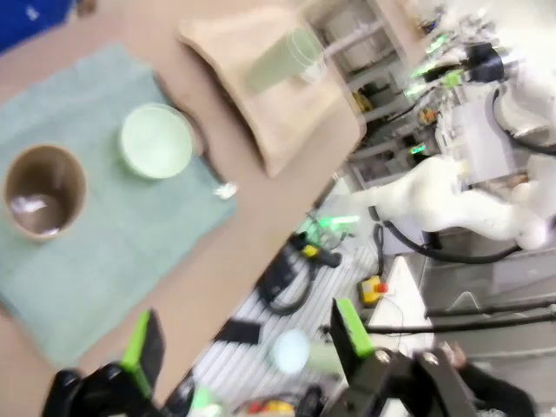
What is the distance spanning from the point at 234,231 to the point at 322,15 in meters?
3.101

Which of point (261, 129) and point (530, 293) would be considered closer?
point (261, 129)

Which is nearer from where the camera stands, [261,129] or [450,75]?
[450,75]

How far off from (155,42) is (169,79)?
3.44 inches

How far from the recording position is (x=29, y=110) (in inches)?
13.63

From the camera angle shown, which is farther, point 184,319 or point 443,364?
point 184,319

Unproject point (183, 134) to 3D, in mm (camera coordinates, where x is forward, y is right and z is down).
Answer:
(471, -137, -127)

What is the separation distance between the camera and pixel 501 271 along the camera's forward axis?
2900mm

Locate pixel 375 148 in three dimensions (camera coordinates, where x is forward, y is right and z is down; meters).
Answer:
(2.390, 0.833, -0.529)

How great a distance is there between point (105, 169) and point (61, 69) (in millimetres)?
188

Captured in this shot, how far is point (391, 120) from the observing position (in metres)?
2.457

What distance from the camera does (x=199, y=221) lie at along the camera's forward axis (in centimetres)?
50.9

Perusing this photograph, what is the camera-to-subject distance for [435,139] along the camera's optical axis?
2.130m

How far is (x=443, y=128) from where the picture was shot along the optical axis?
213.7 cm

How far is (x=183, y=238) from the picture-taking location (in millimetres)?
484

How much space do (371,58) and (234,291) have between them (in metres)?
3.812

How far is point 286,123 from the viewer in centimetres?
71.3

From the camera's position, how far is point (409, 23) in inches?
85.39

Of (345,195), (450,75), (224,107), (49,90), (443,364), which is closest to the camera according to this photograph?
(443,364)

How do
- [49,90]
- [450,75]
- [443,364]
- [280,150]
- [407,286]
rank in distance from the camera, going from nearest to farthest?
[443,364] → [49,90] → [450,75] → [280,150] → [407,286]

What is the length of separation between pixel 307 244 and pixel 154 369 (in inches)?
30.39

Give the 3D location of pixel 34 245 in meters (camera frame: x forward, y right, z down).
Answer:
(0.333, -0.313, 0.040)

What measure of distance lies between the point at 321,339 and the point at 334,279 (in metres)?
0.199
